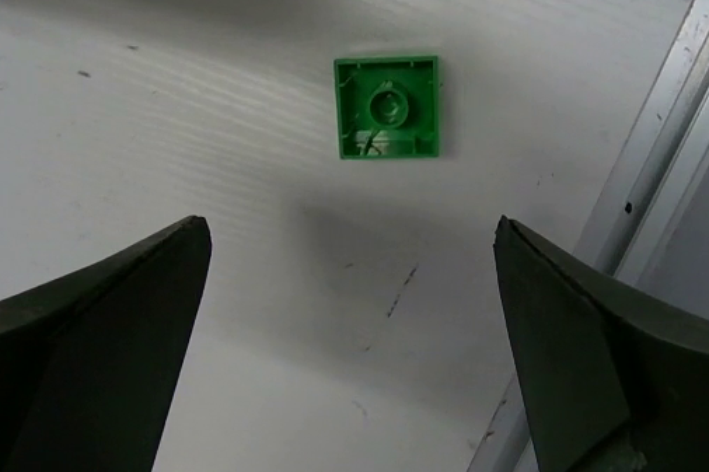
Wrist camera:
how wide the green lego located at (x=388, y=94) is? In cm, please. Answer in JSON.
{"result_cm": 3.1}
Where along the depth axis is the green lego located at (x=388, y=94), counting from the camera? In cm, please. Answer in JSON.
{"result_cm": 17.2}
